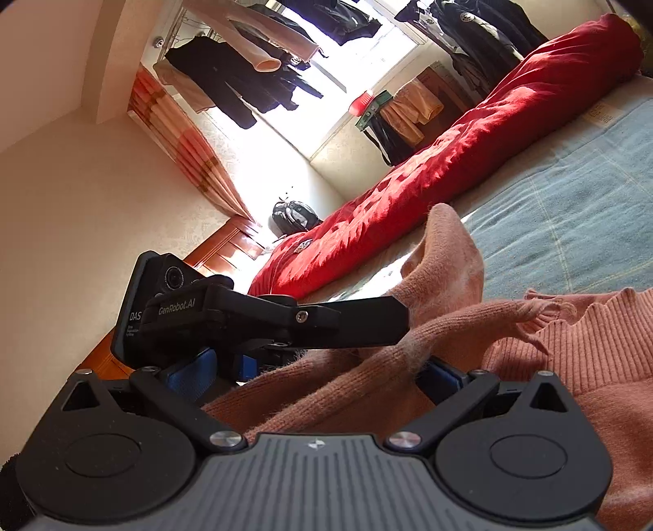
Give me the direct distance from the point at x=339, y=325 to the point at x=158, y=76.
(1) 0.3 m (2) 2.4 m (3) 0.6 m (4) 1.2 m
2
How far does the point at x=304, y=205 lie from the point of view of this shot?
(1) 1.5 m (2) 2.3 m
2
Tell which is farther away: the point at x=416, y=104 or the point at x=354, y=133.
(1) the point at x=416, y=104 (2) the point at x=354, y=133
2
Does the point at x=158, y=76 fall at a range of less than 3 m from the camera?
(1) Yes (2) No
1
